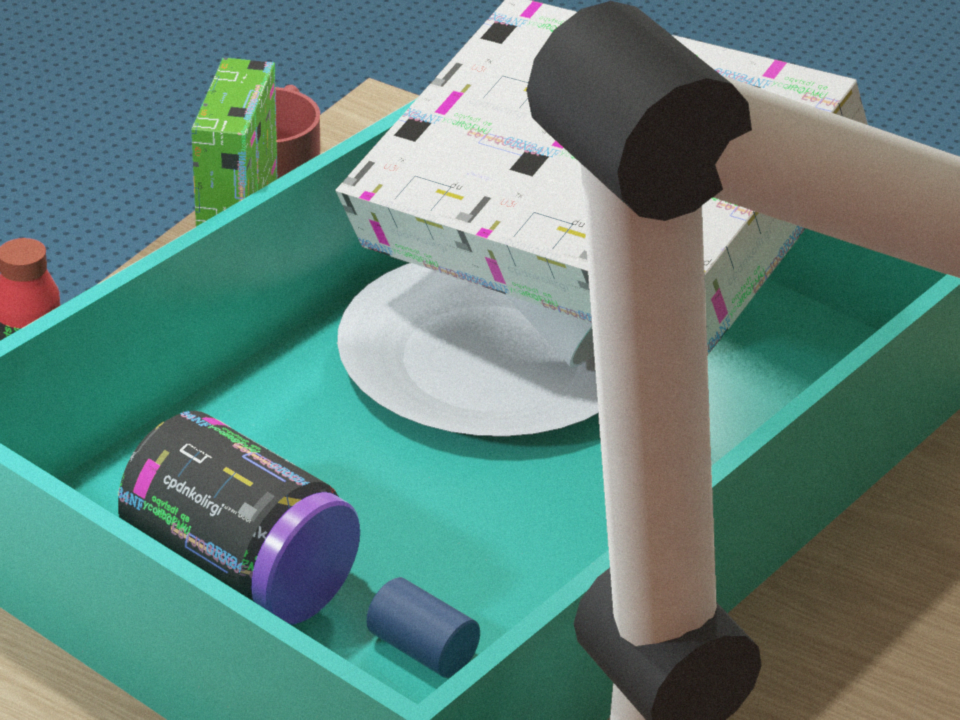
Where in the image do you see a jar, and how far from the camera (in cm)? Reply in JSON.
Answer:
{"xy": [241, 514], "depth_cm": 145.1}

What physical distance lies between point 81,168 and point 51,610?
1.82m

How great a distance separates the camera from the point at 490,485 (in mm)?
1602

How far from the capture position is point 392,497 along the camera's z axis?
1.59m

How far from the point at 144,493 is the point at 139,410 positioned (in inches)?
6.10

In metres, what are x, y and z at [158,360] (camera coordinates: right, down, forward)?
(-0.207, 0.000, 1.625)

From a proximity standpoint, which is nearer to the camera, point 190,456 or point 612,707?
point 612,707

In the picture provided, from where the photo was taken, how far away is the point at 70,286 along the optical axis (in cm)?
301.4

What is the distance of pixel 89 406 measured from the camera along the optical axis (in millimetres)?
1589

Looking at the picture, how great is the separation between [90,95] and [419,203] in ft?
5.97

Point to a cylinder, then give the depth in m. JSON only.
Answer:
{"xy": [423, 627], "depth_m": 1.448}

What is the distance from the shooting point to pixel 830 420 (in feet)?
4.99

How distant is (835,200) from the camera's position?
3.473 ft

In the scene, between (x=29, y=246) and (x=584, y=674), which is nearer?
(x=584, y=674)

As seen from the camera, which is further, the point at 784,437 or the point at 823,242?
the point at 823,242

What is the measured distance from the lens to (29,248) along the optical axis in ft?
5.27

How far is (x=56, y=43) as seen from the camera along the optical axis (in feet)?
11.38

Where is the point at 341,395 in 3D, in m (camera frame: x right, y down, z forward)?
(-0.092, 0.024, 1.672)

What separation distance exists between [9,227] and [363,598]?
1.70 metres
